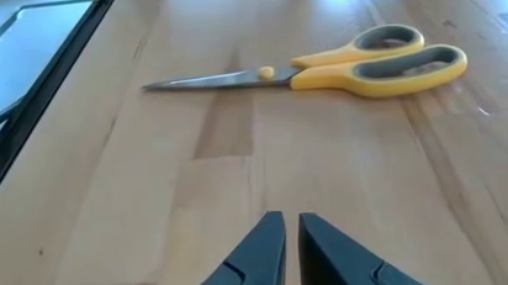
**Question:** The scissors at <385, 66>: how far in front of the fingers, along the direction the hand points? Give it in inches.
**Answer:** about 5.8 in

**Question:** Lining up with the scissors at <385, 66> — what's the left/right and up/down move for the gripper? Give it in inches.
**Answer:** right 2.6 in, up 1.0 in

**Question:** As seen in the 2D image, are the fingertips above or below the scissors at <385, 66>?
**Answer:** below

